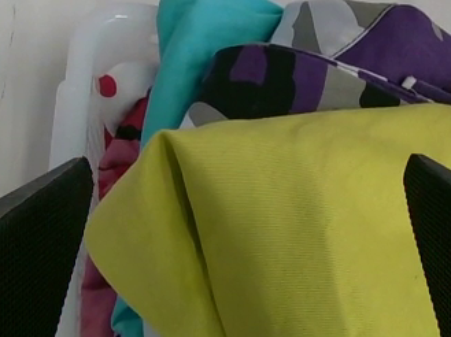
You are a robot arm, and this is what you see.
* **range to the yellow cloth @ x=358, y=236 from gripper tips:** 7.1 cm.
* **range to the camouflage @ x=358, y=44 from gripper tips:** 15.7 cm.
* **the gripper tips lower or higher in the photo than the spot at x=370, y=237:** Higher.
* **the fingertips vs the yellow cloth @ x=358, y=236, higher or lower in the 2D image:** Higher.
